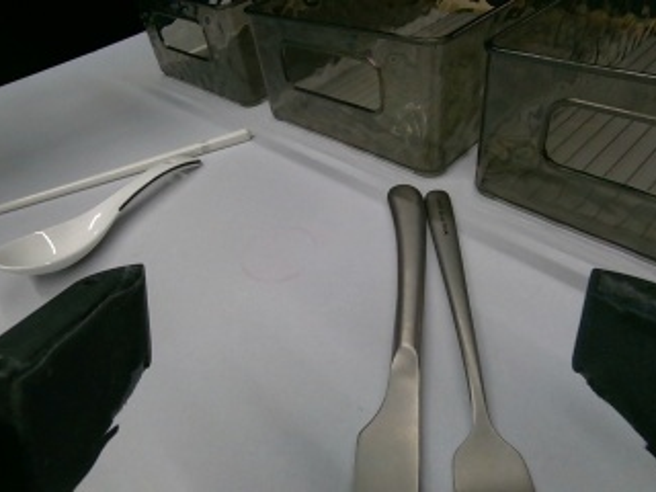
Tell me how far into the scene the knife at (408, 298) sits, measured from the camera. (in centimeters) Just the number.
19.1
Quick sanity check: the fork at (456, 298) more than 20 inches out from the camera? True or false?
False.
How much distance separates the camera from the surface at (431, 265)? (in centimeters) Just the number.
20.7
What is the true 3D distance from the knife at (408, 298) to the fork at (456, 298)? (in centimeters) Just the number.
1.9
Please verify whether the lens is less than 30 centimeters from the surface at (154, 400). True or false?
True.
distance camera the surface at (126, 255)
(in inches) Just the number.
9.6
